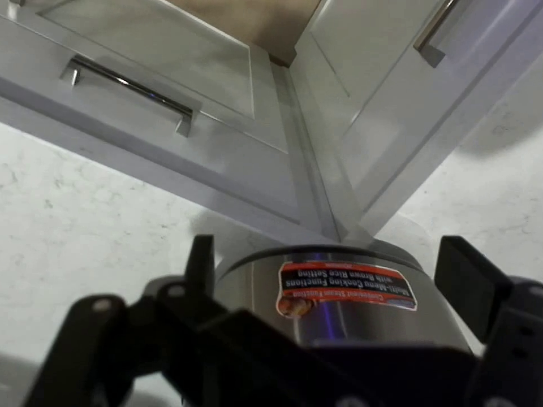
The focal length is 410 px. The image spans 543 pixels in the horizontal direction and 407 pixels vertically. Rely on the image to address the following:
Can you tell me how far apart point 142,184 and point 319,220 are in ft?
0.695

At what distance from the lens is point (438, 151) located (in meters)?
0.351

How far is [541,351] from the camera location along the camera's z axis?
0.088 m

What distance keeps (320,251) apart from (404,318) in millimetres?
78

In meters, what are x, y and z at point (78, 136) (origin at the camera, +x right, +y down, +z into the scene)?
(-0.158, -0.055, 0.331)

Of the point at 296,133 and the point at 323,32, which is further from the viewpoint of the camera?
the point at 323,32

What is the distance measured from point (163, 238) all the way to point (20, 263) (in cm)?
14.3

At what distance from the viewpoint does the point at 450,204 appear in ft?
1.210

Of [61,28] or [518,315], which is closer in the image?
[518,315]

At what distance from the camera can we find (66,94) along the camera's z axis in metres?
0.405

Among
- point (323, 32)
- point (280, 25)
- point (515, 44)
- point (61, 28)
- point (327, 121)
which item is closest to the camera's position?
point (515, 44)

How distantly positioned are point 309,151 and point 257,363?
0.575 meters

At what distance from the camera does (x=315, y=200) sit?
19.86 inches

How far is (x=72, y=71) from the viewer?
439 millimetres

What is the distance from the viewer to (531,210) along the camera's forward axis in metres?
0.378

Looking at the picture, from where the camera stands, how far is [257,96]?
2.406 ft

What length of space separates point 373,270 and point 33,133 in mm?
279

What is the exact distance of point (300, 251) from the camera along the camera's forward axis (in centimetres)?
33.0

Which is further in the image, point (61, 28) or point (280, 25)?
point (280, 25)

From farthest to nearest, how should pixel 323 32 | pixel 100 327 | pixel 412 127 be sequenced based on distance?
pixel 323 32 > pixel 412 127 > pixel 100 327

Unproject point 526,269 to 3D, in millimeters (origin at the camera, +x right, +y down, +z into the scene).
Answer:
(247, 65, 419)

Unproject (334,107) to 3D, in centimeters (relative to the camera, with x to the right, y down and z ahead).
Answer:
(9.6, -15.0, 65.5)

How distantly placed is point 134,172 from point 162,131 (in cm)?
12.4
